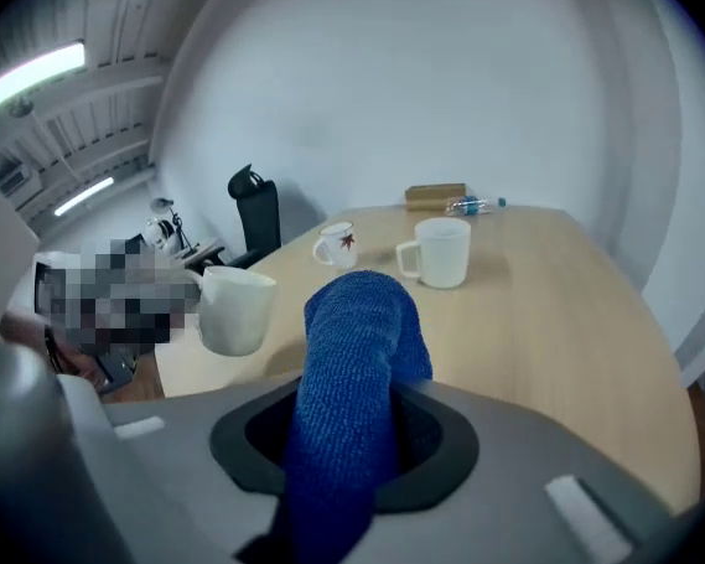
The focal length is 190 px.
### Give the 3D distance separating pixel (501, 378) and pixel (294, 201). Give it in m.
1.282

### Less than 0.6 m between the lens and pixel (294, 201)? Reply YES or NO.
NO

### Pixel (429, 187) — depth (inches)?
26.0

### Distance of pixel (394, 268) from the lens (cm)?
38.4

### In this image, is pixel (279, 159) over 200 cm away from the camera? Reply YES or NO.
NO

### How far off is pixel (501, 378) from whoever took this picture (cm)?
15.7

